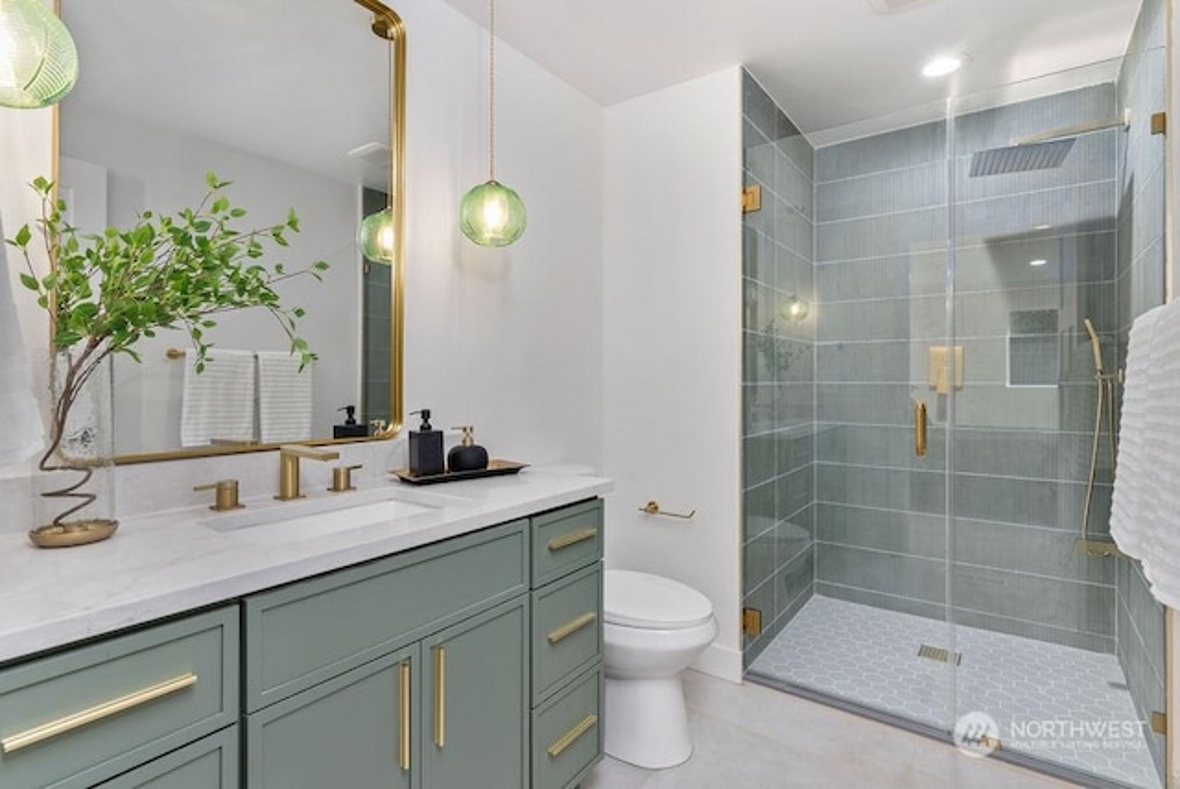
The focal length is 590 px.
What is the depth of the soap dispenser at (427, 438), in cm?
174.6
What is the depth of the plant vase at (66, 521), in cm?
109.4
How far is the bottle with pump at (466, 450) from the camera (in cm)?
183.1
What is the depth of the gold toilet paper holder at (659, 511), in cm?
260.7
